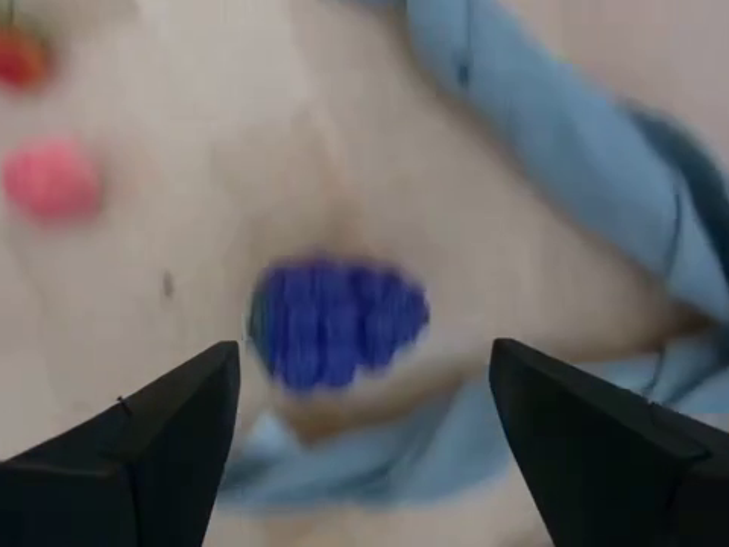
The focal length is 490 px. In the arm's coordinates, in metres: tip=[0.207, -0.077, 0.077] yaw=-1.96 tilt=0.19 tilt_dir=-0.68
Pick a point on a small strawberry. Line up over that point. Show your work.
Small strawberry: at (8, 50)
Going straight down, the gripper lands at: (342, 310)
Error right in the image ≈ -0.106 m
Error up in the image ≈ 0.081 m
Image right, in the arm's axes = (cos(yaw), sin(yaw)) = (cos(-1.96), sin(-1.96)) = (-0.379, -0.925)
Image up, in the arm's axes = (-sin(yaw), cos(yaw)) = (0.925, -0.379)
Move = error right × image right + error up × image up = -0.106 × (-0.379, -0.925) + 0.081 × (0.925, -0.379) = (0.115, 0.067) m
New position = tip + move = (0.207, -0.077) + (0.115, 0.067) = (0.322, -0.010) m
Length of the move = √(0.115² + 0.067²) = 0.133 m
Already lined up (within 0.02 m)? 0.133 ≥ 0.02, so no
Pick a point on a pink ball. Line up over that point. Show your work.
Pink ball: at (49, 173)
Going straight down, the gripper lands at: (342, 310)
Error right in the image ≈ -0.093 m
Error up in the image ≈ 0.043 m
Image right, in the arm's axes = (cos(yaw), sin(yaw)) = (cos(-1.96), sin(-1.96)) = (-0.379, -0.925)
Image up, in the arm's axes = (-sin(yaw), cos(yaw)) = (0.925, -0.379)
Move = error right × image right + error up × image up = -0.093 × (-0.379, -0.925) + 0.043 × (0.925, -0.379) = (0.075, 0.070) m
New position = tip + move = (0.207, -0.077) + (0.075, 0.070) = (0.282, -0.007) m
Length of the move = √(0.075² + 0.070²) = 0.103 m
Already lined up (within 0.02 m)? 0.103 ≥ 0.02, so no
